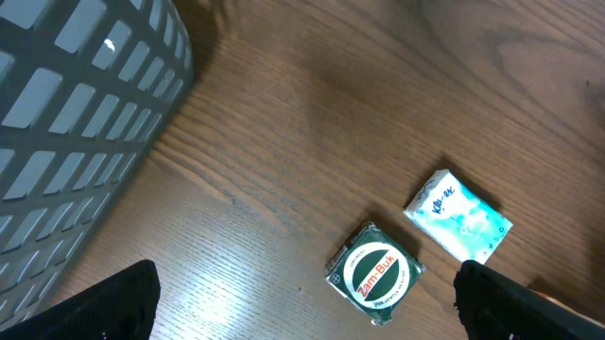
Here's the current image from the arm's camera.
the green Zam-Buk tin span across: 0.066 meters
